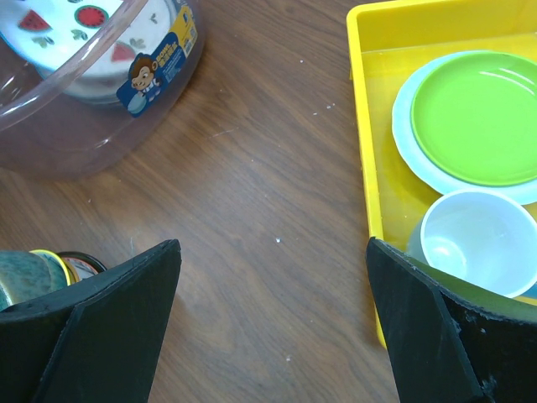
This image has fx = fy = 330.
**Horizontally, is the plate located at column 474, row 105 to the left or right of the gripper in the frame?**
right

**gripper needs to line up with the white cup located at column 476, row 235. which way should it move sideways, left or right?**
right

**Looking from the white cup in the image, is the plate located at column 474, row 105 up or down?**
up

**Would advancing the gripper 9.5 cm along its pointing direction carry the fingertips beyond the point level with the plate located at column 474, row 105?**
No

